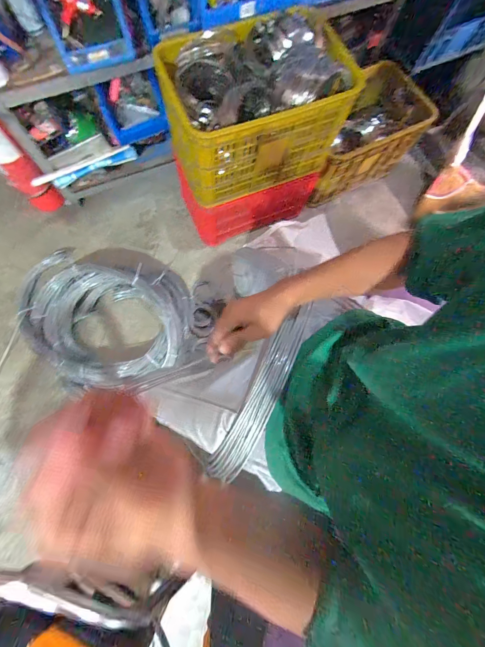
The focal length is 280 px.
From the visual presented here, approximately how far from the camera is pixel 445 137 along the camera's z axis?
1.419 metres

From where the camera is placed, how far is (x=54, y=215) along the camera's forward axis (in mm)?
1322

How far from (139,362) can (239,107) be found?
98.0cm

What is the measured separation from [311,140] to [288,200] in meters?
0.435

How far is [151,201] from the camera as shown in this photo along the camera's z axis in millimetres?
1293

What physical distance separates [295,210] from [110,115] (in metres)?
0.902

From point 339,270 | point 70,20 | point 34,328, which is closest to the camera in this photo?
point 339,270

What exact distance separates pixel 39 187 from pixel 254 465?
132.3 cm

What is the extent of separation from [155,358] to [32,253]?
0.909m

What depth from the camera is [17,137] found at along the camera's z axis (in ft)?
2.887

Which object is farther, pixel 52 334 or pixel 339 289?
pixel 52 334

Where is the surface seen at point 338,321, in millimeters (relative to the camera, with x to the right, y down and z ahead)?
(167, -10, 511)

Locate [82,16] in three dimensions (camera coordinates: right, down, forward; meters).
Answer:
(-0.451, -0.867, 0.673)

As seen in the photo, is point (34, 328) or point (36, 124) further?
point (34, 328)

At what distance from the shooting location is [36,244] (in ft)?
4.372

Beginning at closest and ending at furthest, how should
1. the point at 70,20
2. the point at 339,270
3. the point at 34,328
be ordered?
the point at 339,270 → the point at 70,20 → the point at 34,328

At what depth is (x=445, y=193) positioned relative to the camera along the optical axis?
1.430m

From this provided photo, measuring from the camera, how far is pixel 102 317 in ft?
3.853

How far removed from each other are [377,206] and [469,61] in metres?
0.681

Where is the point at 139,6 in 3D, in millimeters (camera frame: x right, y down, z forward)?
(-297, -912, 697)

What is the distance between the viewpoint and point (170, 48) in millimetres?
704

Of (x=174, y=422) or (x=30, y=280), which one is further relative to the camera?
(x=30, y=280)

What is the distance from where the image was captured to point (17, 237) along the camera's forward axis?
4.286ft
